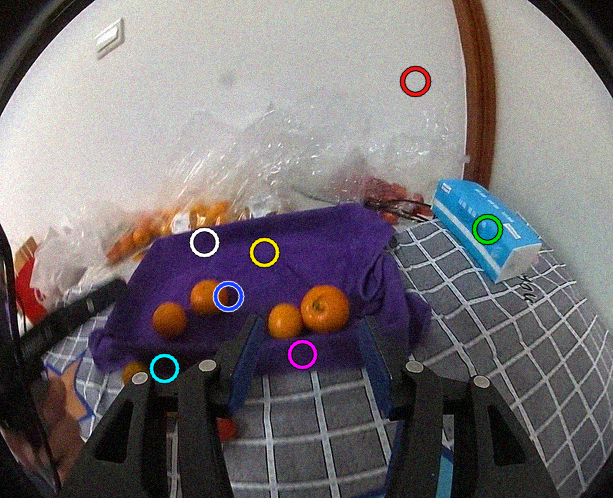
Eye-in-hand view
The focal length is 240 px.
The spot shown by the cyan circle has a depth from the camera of 18.5 cm.
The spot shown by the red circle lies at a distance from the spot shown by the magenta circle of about 52.3 cm.
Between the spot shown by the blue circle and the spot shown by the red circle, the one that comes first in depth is the spot shown by the blue circle.
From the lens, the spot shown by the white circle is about 33.2 cm away.
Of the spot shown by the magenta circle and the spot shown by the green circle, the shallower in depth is the spot shown by the magenta circle.
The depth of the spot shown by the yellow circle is 31.4 cm.
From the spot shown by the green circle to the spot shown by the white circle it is 38.1 cm.
